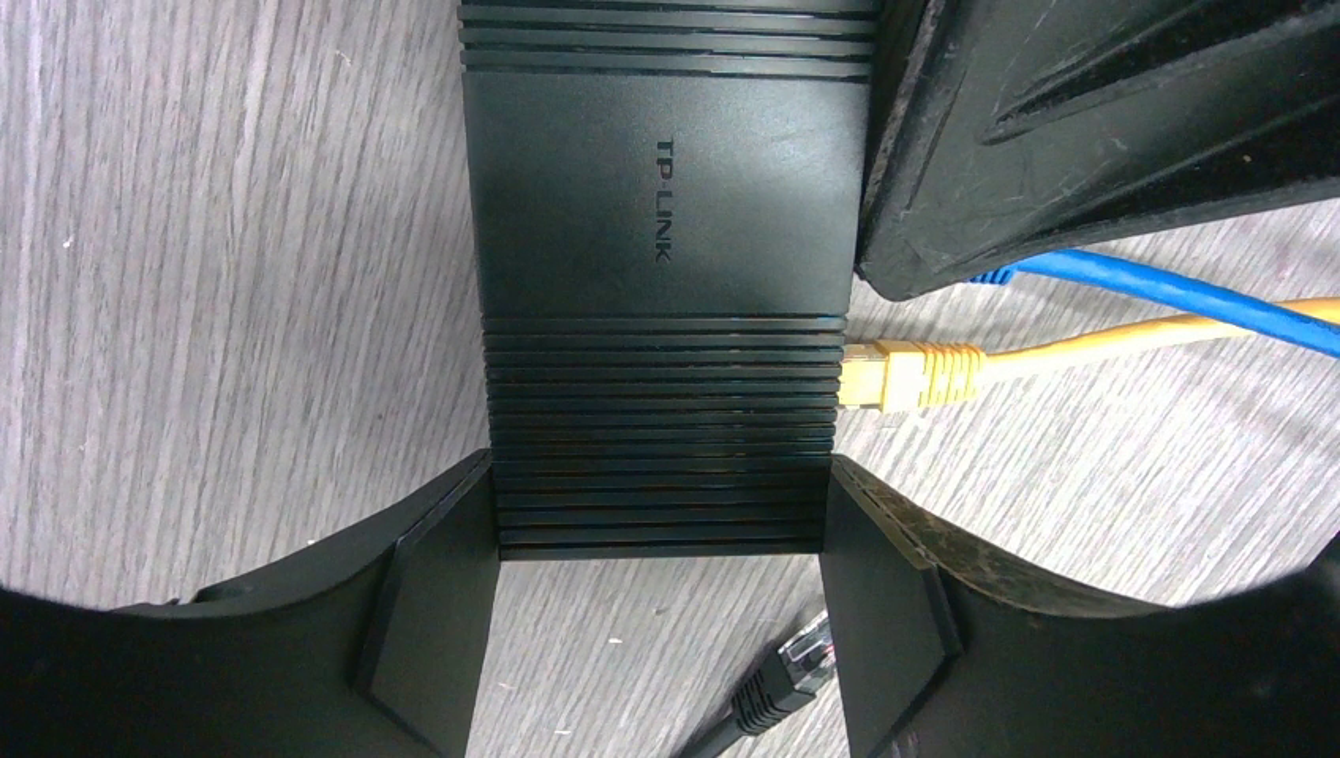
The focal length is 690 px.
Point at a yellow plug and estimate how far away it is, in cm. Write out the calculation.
Position in the image: (899, 375)
Edge pixels: (912, 343), (912, 408)
Size in pixels = 408 - 343 = 65 px
True size ≈ 1.3 cm
Distance from the camera = focal length * true size / size in pixels = 690 * 1.3 / 65 = 13.8 cm
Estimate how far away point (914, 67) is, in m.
0.097
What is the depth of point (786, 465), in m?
0.130
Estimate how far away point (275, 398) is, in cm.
14.6
